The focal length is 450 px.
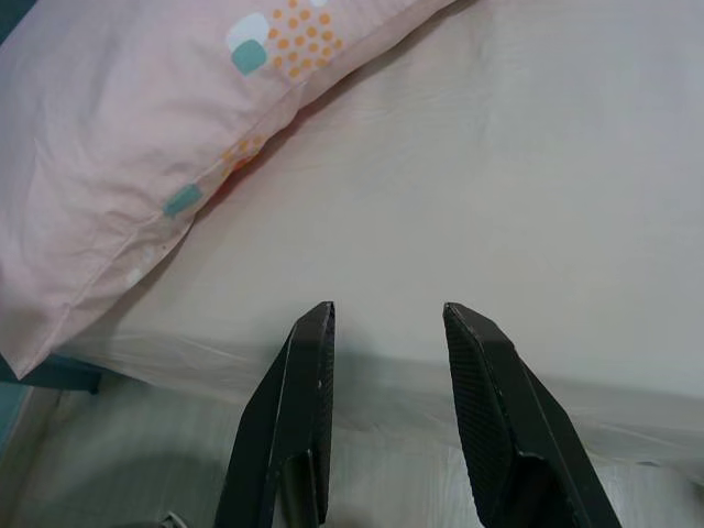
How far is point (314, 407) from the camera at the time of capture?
0.08 metres

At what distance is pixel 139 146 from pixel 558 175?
1.024 ft

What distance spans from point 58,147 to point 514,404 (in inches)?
14.12

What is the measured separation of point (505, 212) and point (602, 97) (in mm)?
126

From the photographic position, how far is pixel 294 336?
0.10 m

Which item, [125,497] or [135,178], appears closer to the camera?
[135,178]

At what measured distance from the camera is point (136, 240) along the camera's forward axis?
1.145 feet

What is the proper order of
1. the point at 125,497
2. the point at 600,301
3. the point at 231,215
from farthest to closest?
the point at 125,497 → the point at 231,215 → the point at 600,301

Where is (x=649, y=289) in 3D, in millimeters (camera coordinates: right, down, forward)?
(197, 21, 291)

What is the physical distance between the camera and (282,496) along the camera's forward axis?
67 mm

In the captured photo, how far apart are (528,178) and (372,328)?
0.17m

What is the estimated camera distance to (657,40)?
36.4cm

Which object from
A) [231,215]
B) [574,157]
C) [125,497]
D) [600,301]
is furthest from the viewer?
[125,497]

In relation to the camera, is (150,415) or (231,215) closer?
(231,215)

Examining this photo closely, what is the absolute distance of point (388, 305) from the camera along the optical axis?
343 mm

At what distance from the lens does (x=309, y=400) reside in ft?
0.26

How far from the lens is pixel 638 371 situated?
0.910 ft

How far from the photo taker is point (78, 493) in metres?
0.83

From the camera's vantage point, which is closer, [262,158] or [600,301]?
[600,301]

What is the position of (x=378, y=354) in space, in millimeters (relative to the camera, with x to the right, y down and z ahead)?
(22, 74, 341)

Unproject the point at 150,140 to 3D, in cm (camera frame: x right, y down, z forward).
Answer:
(-14.6, -8.6, 32.7)

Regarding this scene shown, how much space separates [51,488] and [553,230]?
0.99 metres

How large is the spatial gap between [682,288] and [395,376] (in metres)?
0.20
